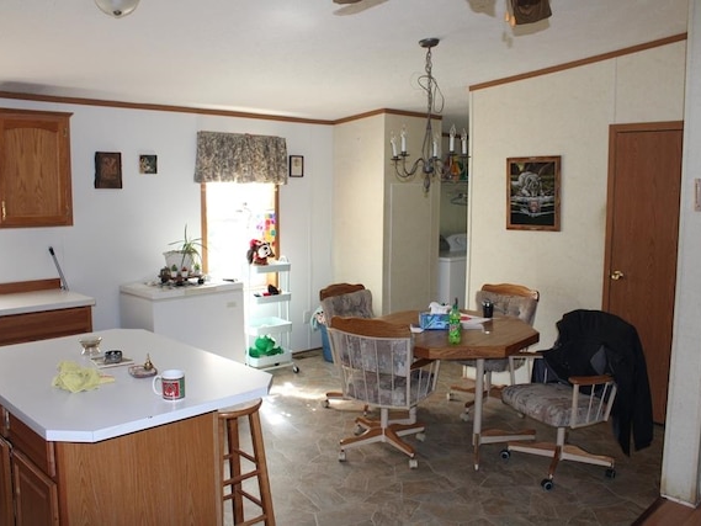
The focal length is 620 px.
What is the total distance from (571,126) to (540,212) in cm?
64

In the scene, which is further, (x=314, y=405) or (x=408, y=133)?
(x=408, y=133)

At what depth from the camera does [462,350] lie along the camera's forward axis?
3.44 m

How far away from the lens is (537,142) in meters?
4.51

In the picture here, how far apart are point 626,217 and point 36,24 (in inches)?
142

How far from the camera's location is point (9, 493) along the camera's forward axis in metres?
2.38

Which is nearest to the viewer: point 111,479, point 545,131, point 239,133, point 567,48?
point 111,479

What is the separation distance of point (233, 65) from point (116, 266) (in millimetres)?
2128

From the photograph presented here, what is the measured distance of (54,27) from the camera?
118 inches

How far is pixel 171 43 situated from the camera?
333cm

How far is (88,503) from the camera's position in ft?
6.66

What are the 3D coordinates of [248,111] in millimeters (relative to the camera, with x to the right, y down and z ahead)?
(-945, -1400, 5689)

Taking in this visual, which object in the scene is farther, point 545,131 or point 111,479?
point 545,131

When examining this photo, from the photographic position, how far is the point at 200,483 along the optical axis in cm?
228

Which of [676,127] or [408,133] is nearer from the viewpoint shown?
[676,127]

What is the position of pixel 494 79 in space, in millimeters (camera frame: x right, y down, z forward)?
(1086, -1383, 4636)

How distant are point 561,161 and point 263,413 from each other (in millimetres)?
2812

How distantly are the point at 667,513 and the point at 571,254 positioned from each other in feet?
6.46

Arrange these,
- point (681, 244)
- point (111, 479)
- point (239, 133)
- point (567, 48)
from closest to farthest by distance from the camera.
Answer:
1. point (111, 479)
2. point (681, 244)
3. point (567, 48)
4. point (239, 133)

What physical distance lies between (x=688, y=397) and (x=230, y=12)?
9.05 ft

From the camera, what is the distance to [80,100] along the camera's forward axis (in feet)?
15.7

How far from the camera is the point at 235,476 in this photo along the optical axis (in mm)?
2625

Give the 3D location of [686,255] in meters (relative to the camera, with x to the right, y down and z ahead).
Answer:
(1.54, -0.03, 2.82)
